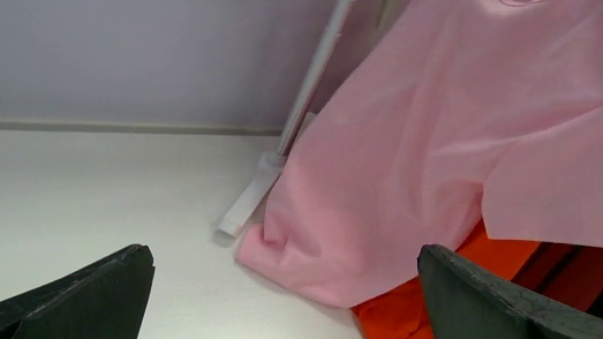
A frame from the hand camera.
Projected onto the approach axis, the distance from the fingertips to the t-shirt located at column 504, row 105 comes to 26 cm.
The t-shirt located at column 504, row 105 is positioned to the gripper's right.
